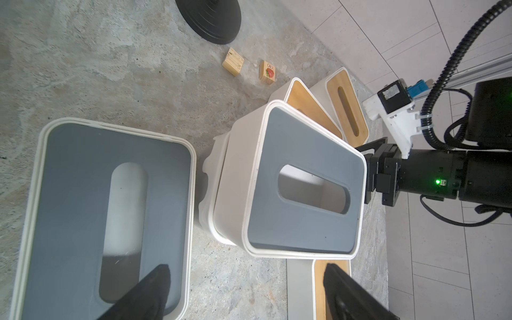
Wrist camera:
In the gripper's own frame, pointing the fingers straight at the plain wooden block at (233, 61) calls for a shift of 25 millimeters to the left and 102 millimeters up.
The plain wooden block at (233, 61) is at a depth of 298 millimeters.
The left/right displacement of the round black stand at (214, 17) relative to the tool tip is 54 millimeters to the left.
